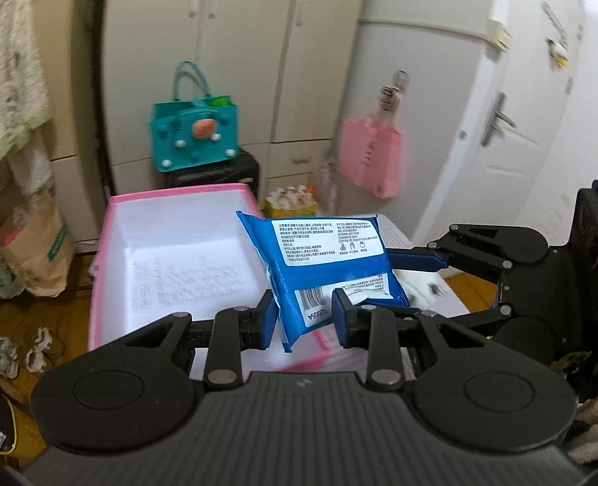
the spot at pixel (x=469, y=291) camera range ... 139.9 centimetres
extra depth of the pink tote bag seen at (x=370, y=157) over the pink box seen at (x=112, y=231) ... 75.7 centimetres
the black suitcase seen at (x=221, y=175) observed depth ... 92.3 centimetres
line length the white door seen at (x=512, y=157) to the pink box seen at (x=112, y=231) ... 141.0 centimetres
